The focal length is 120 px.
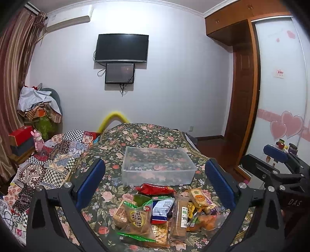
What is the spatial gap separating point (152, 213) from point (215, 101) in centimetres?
221.9

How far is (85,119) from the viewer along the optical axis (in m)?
1.55

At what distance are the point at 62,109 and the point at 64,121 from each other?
7.72 inches

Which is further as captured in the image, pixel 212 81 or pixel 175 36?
pixel 212 81

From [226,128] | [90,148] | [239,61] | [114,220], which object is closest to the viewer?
[114,220]

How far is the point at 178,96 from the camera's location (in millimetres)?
1807

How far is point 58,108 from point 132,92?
1.10 metres

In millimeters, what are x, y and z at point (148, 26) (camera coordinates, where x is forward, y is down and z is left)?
(1324, -1477, 97)

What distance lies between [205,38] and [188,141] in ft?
6.34

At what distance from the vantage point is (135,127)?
0.91 metres

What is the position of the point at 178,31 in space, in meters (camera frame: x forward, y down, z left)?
(1.439, -1.507, -0.371)

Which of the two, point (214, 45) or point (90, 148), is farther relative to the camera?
point (214, 45)

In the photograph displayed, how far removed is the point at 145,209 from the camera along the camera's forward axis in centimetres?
21.4

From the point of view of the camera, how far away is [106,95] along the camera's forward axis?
1.54 meters

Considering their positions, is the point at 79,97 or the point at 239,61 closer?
the point at 79,97

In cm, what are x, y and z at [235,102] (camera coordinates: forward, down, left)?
(188.4, -45.3, -153.2)

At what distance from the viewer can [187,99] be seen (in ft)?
6.11

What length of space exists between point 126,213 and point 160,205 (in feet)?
0.30

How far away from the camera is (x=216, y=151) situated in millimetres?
1859

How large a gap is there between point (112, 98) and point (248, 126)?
1782mm

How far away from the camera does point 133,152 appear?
0.49m

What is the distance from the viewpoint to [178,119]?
1935 millimetres

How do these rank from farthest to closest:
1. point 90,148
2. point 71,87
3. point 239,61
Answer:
point 239,61 > point 71,87 > point 90,148
